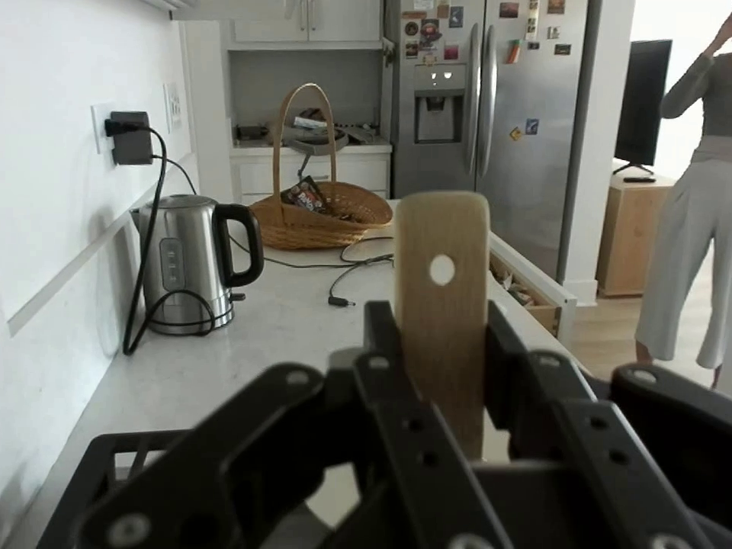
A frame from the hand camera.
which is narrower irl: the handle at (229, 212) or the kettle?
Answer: the handle
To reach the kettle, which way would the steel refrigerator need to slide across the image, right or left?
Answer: left
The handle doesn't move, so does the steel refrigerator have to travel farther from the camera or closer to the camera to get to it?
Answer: closer
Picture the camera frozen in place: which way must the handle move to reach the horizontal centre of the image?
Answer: right
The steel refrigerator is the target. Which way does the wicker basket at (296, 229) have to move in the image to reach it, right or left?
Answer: right
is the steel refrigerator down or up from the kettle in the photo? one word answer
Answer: up
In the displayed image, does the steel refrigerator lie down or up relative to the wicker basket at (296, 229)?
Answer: up
